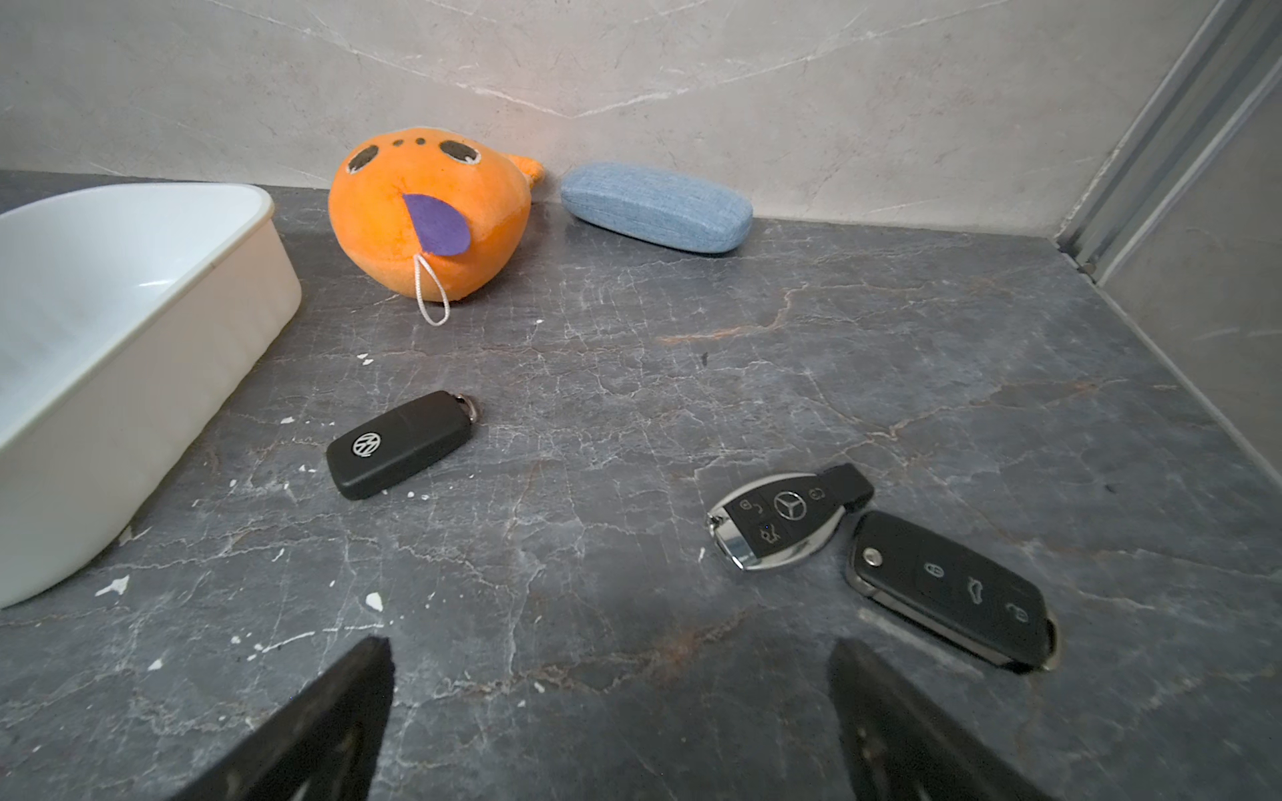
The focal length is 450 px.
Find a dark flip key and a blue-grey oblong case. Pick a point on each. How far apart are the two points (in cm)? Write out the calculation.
Dark flip key: pixel (951, 589), depth ≈ 16.2 cm
Blue-grey oblong case: pixel (656, 205), depth ≈ 32.4 cm
Gap across the image ≈ 21.5 cm
Depth gap = 32.4 - 16.2 = 16.2 cm
Total distance = √(gap across the image² + depth gap²) = √(21.5² + 16.2²) = 26.9 cm
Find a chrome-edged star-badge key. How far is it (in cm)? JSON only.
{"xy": [784, 520], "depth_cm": 18.1}
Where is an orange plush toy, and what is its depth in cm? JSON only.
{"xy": [422, 214], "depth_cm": 23.6}
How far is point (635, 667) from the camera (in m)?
0.16
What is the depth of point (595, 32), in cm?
34.8
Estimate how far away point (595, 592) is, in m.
0.18
